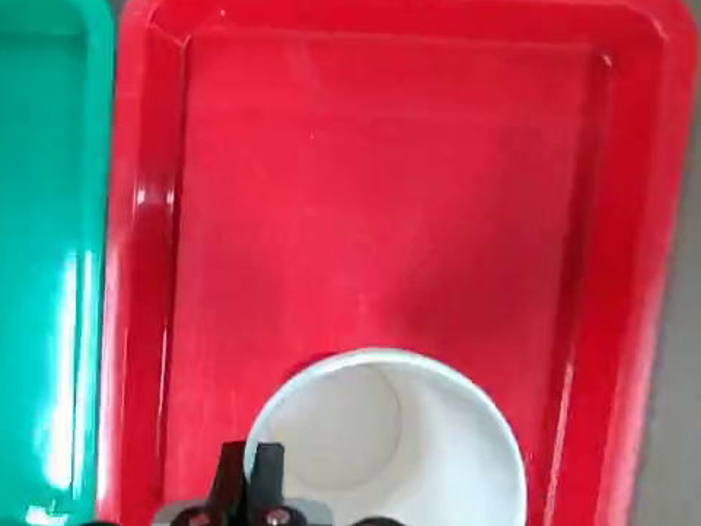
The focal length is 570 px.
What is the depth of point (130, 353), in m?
0.29
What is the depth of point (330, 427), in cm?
19.2
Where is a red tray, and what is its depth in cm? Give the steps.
Position in the image: (423, 158)
Edges: (110, 224), (661, 303)
Size in the image = sqrt((661 - 110)^2 + (303 - 224)^2) = 557 px
True size ≈ 26.1 cm
Depth = focal length * true size / size in the image = 570 * 26.1 / 557 = 26.7 cm
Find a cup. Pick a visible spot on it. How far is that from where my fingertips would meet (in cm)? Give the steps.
Where the fingertips would meet: at (256, 466), depth ≈ 15.6 cm
Cup: at (391, 434), depth ≈ 19.3 cm
Ahead = object depth - fingertip depth = 19.3 - 15.6 = 3.7 cm
Right of the fingertips ≈ 4.4 cm
Down from the fingertips ≈ 0.2 cm
Distance = sqrt(ahead^2 + right^2 + down^2) = sqrt(3.7^2 + 4.4^2 + 0.2^2) = 5.8 cm
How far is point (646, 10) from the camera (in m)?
0.24
